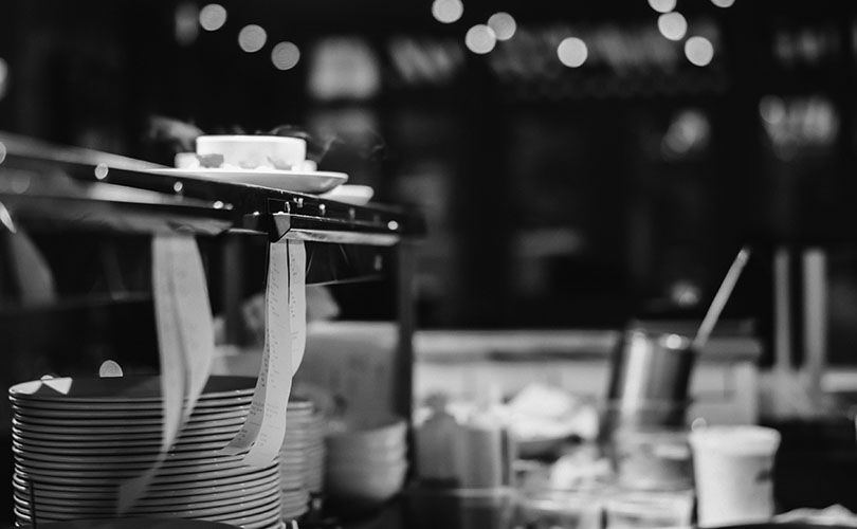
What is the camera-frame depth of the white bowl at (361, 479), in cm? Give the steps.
Edges: (325, 485), (404, 481)
True span parallel to the image plane ≈ 10.2 cm
Span in the image = sqrt((404 - 325)^2 + (485 - 481)^2) = 79 px
Focal length ≈ 1900 px
Distance = focal length * true span / span in the image = 1900 * 10.2 / 79 = 245.3 cm
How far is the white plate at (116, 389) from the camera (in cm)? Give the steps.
Edges: (9, 388), (255, 388)
True span parallel to the image plane ≈ 26.4 cm
Span in the image = 255 - 9 = 246 px
Distance = focal length * true span / span in the image = 1900 * 26.4 / 246 = 203.9 cm
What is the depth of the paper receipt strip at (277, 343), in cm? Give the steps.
Edges: (300, 240), (248, 466)
True span parallel to the image plane ≈ 23.1 cm
Span in the image = sqrt((300 - 248)^2 + (466 - 240)^2) = 232 px
Distance = focal length * true span / span in the image = 1900 * 23.1 / 232 = 189.2 cm
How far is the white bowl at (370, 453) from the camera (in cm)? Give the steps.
Edges: (325, 455), (405, 454)
True span parallel to the image plane ≈ 10.3 cm
Span in the image = sqrt((405 - 325)^2 + (455 - 454)^2) = 80 px
Distance = focal length * true span / span in the image = 1900 * 10.3 / 80 = 244.6 cm
